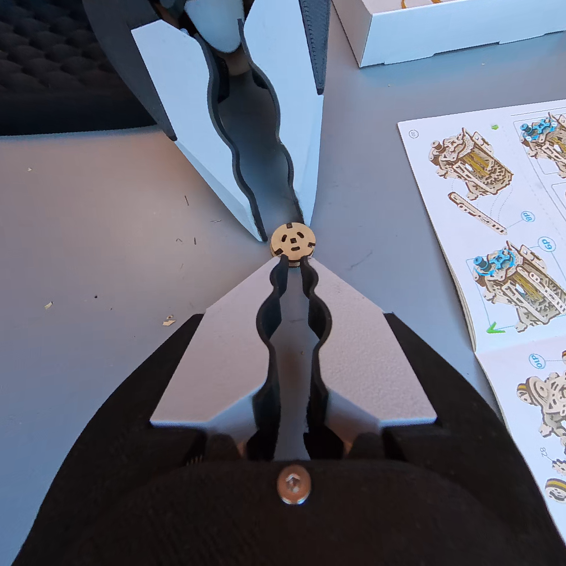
please estimate depth for the surface at (330, 142) Answer: 189 mm.
Please report the distance between the lens and the surface at (537, 358). Answer: 148 mm.
Need depth of the surface at (376, 117) from the camera. Answer: 193 mm.
depth check: the surface at (245, 417) vs the surface at (534, 106), which is farther Answer: The surface at (534, 106).
What depth would a depth sensor at the camera report for the surface at (56, 69)? Answer: 183 mm.
